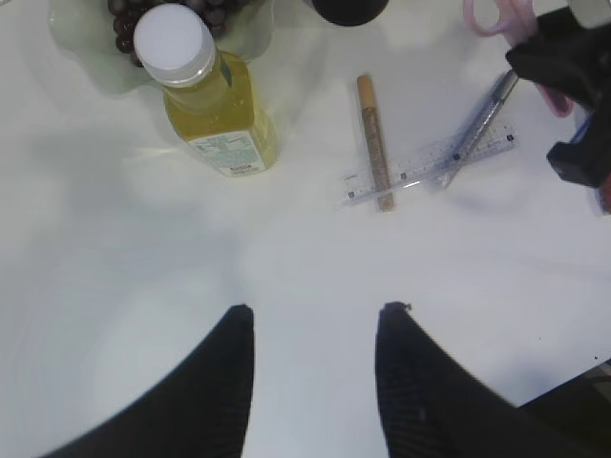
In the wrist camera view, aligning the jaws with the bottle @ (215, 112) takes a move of 0.062 m to the left and 0.025 m up.
